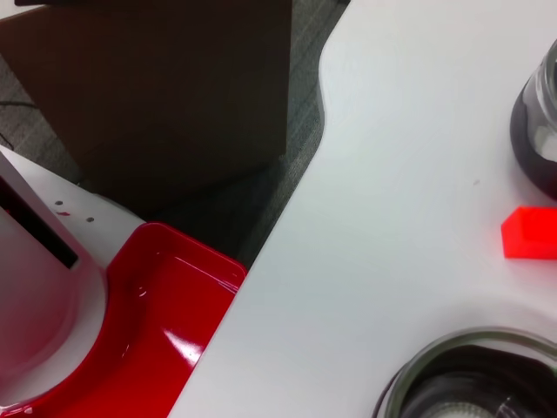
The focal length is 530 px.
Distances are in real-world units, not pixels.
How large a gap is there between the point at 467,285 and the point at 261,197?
82.8cm

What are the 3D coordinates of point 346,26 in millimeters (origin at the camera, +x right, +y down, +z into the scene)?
(33, -98, 281)

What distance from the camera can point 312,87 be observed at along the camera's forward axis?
1146 millimetres

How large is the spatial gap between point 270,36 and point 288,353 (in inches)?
24.26

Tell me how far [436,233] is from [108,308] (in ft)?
1.763

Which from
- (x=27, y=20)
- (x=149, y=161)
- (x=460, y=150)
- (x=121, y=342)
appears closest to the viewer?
(x=460, y=150)

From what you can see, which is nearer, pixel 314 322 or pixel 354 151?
pixel 314 322

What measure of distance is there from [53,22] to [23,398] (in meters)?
0.432

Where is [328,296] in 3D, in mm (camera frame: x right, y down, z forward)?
(19, 35, 220)

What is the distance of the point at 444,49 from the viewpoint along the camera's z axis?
0.899 ft

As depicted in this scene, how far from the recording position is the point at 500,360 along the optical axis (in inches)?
7.54

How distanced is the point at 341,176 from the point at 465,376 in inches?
3.90

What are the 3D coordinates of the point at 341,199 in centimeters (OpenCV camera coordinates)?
(2.6, -0.5, 23.8)

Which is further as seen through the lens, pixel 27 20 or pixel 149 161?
pixel 149 161

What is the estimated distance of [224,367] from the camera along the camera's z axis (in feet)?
0.685

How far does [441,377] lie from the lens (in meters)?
0.195

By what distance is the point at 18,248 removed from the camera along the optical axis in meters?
0.497

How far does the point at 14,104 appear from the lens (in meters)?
1.195

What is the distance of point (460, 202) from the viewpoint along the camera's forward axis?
237mm

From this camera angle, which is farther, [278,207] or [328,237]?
[278,207]

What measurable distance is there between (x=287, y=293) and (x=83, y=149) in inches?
25.87

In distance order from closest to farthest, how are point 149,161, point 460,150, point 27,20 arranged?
1. point 460,150
2. point 27,20
3. point 149,161

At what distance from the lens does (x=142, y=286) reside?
2.440ft
